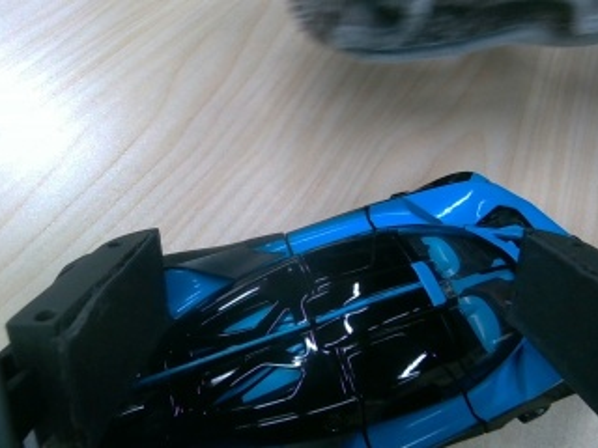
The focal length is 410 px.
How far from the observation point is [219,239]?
13.9 centimetres

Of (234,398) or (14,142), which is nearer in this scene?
(234,398)

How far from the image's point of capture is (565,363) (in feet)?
0.239

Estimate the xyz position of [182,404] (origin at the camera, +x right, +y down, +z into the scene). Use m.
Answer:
(-0.024, 0.037, 0.083)

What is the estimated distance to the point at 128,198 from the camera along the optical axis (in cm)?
14.7

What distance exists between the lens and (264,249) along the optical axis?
10.8 cm

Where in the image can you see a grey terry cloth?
(466, 25)

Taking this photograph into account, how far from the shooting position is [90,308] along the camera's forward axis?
0.201 ft

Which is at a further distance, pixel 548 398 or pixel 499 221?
pixel 499 221

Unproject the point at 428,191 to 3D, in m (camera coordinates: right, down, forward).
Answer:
(0.039, -0.010, 0.122)

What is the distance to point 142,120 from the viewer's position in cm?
16.8

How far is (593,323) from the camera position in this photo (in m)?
0.067

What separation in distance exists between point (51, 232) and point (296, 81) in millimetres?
117

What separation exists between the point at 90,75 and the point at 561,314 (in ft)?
0.644

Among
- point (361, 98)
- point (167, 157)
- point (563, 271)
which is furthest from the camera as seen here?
point (361, 98)

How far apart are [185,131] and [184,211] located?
1.56 inches

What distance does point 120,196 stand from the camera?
147mm

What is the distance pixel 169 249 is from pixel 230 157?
0.146ft
